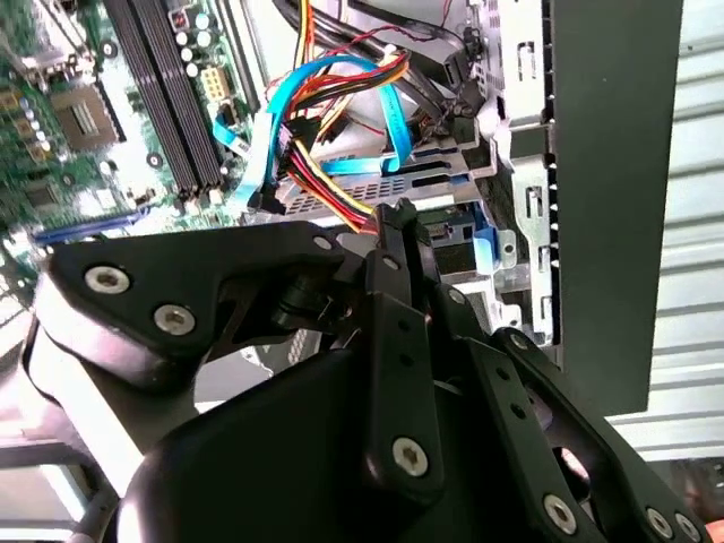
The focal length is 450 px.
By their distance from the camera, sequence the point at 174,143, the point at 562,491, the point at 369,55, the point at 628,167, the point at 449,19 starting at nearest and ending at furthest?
the point at 562,491
the point at 628,167
the point at 369,55
the point at 449,19
the point at 174,143

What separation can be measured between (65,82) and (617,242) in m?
0.345

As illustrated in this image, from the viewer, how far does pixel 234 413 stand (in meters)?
0.067

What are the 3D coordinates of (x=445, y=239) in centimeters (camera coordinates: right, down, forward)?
(3.5, -1.2, 18.5)

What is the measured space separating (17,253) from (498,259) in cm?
39.3

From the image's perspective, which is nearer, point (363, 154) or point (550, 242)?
point (550, 242)

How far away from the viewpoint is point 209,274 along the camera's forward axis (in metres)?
0.084

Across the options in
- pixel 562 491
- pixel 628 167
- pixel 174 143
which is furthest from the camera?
pixel 174 143

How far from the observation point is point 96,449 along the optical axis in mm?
66

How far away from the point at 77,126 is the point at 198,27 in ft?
0.387

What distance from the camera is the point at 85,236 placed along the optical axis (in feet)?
1.161

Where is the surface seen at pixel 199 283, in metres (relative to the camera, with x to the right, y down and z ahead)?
(-0.029, 0.003, 0.081)

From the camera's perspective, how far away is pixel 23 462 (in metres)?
0.245

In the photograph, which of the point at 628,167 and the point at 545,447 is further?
the point at 628,167

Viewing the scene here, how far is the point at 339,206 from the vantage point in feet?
0.538

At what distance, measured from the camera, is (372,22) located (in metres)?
0.279

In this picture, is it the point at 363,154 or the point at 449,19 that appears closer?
the point at 449,19

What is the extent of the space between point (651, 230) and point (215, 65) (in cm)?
26.3

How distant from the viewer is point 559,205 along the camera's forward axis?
153mm

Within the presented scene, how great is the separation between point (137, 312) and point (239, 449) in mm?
26

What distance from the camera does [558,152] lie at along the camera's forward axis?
0.477ft

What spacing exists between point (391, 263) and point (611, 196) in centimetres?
8.3

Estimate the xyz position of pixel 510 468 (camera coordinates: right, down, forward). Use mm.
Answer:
(24, 32, 72)
